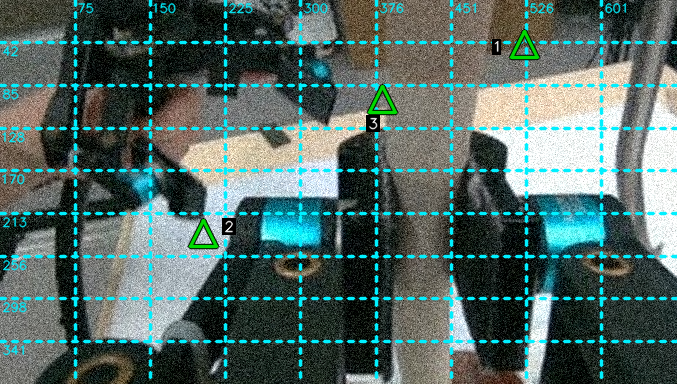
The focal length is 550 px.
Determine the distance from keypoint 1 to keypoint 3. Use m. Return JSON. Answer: {"result_m": 0.604}
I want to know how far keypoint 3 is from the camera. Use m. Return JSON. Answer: {"result_m": 1.746}
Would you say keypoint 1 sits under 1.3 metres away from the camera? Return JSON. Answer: {"result": false}
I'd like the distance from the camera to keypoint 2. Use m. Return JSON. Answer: {"result_m": 0.468}
